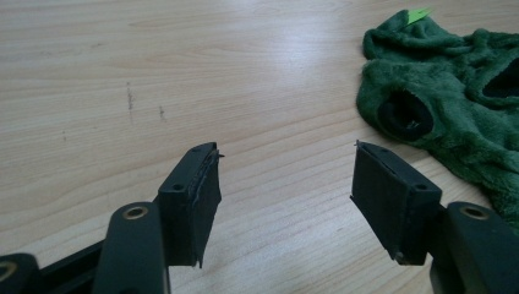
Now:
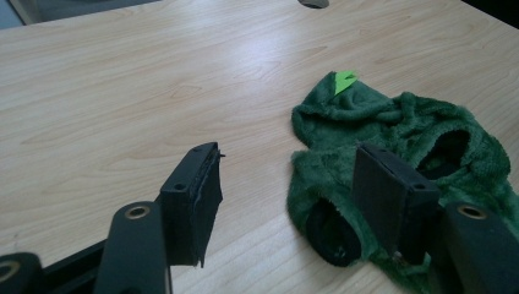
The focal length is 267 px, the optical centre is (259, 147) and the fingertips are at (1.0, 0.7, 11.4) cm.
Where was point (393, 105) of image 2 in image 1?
[463, 43]
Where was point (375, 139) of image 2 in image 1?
[442, 66]
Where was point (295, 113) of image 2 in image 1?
[367, 36]
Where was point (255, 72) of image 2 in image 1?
[328, 6]
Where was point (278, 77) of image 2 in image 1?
[350, 13]
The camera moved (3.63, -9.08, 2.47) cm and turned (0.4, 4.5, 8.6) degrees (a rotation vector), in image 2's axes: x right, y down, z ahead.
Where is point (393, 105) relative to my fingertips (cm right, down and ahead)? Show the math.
Match in image 1: (463, 43)
Lens distortion: small
Corrected for the turn = (463, 43) rotated by (-0.4, -4.5, -8.6) degrees = (415, 24)
Disparity in y = 24 - 105 = -81 px
Pixels from centre = 24 - 147 = -123 px
Depth = (focal length * move down - pixels from centre * move ahead) / disparity = (267 * (-9.08) - (-123) * 2.47) / (-81) = (-2424.36 - (-303.81)) / (-81) = -2120.55 / (-81) = 26.2 cm
Right of the camera = (x - centre x) * depth / focal length = (393 - 259) * 26.2 / 267 = 13.1 cm
Down from the camera = (y - centre y) * depth / focal length = (105 - 147) * 26.2 / 267 = -4.1 cm
Offset = (right, down, depth) - fingertips = (13.1, -4.1, 26.2) - (1.0, 0.7, 11.4) = (12.1, -4.8, 14.8) cm
Between the fingers? no
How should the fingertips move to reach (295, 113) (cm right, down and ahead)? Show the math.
Match in image 1: (367, 36)
Lens distortion: small
Corrected for the turn = (367, 36) rotated by (-0.4, -4.5, -8.6) degrees = (326, 28)
Disparity in y = 28 - 113 = -85 px
Pixels from centre = 28 - 147 = -119 px
Depth = (focal length * move down - pixels from centre * move ahead) / disparity = (267 * (-9.08) - (-119) * 2.47) / (-85) = (-2424.36 - (-293.93)) / (-85) = -2130.43 / (-85) = 25.1 cm
Right of the camera = (x - centre x) * depth / focal length = (295 - 259) * 25.1 / 267 = 3.4 cm
Down from the camera = (y - centre y) * depth / focal length = (113 - 147) * 25.1 / 267 = -3.2 cm
Offset = (right, down, depth) - fingertips = (3.4, -3.2, 25.1) - (1.0, 0.7, 11.4) = (2.4, -3.9, 13.7) cm
Between the fingers? no
